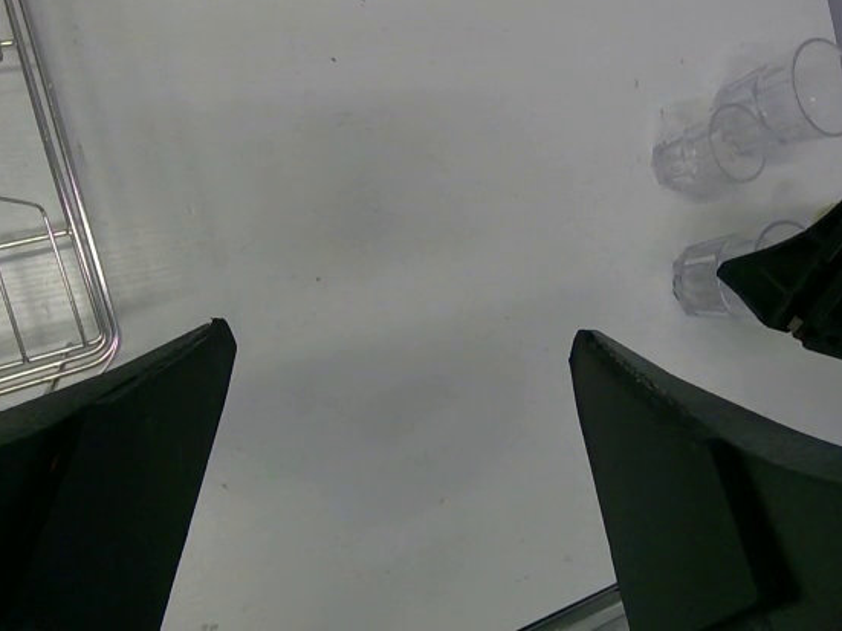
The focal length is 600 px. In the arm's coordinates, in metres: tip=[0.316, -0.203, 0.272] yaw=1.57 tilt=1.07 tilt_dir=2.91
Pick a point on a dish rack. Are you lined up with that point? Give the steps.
Dish rack: at (26, 321)
Spot straight below the gripper: (258, 347)
Error right in the picture ≈ -0.130 m
Error up in the picture ≈ 0.011 m
Picture right, in the arm's axes = (cos(yaw), sin(yaw)) = (cos(1.57), sin(1.57)) = (0.001, 1.000)
Picture up, in the arm's axes = (-sin(yaw), cos(yaw)) = (-1.000, 0.001)
Move = error right × picture right + error up × picture up = -0.130 × (0.001, 1.000) + 0.011 × (-1.000, 0.001) = (-0.011, -0.130) m
Goal = tip + move = (0.316, -0.203) + (-0.011, -0.130) = (0.305, -0.333) m
Distance to move = √((-0.011)² + (-0.130)²) = 0.130 m
Lined up (within 0.02 m)? 0.130 ≥ 0.02, so no
